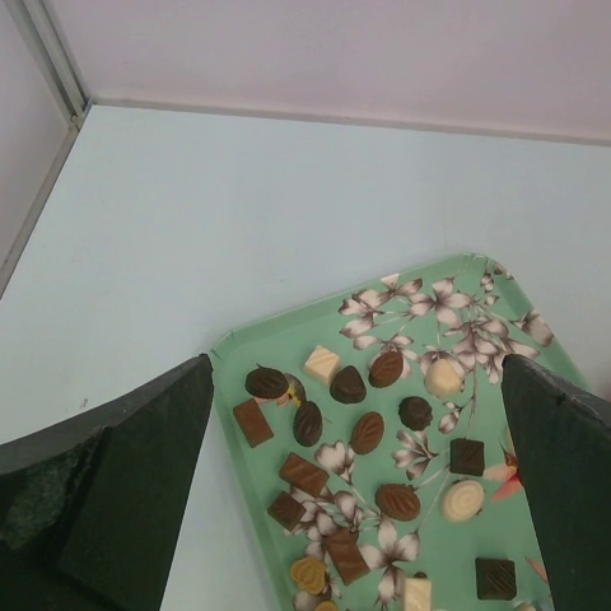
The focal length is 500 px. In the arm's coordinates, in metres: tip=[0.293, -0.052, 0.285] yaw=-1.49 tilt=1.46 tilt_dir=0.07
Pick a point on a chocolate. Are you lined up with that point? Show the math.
Chocolate: pixel (248, 414)
Spot straight below the gripper: (332, 527)
Gap right in the image ≈ -0.071 m
Gap up in the image ≈ 0.083 m
Image right, in the arm's axes = (cos(yaw), sin(yaw)) = (cos(-1.49), sin(-1.49)) = (0.081, -0.997)
Image up, in the arm's axes = (-sin(yaw), cos(yaw)) = (0.997, 0.081)
Move = gap right * image right + gap up * image up = -0.071 * (0.081, -0.997) + 0.083 * (0.997, 0.081) = (0.077, 0.078) m
Target = tip + move = (0.293, -0.052) + (0.077, 0.078) = (0.370, 0.026) m
Length of the move = sqrt(0.077^2 + 0.078^2) = 0.110 m
Lined up (within 0.02 m)? 0.110 >= 0.02, so no
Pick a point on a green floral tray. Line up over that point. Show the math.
Green floral tray: pixel (457, 308)
Spot straight below the gripper: (332, 527)
Gap right in the image ≈ 0.115 m
Gap up in the image ≈ 0.199 m
Image right, in the arm's axes = (cos(yaw), sin(yaw)) = (cos(-1.49), sin(-1.49)) = (0.081, -0.997)
Image up, in the arm's axes = (-sin(yaw), cos(yaw)) = (0.997, 0.081)
Move = gap right * image right + gap up * image up = 0.115 * (0.081, -0.997) + 0.199 * (0.997, 0.081) = (0.208, -0.099) m
Target = tip + move = (0.293, -0.052) + (0.208, -0.099) = (0.501, -0.151) m
Length of the move = sqrt(0.208^2 + (-0.099)^2) = 0.230 m
Already lined up (within 0.02 m)? 0.230 >= 0.02, so no
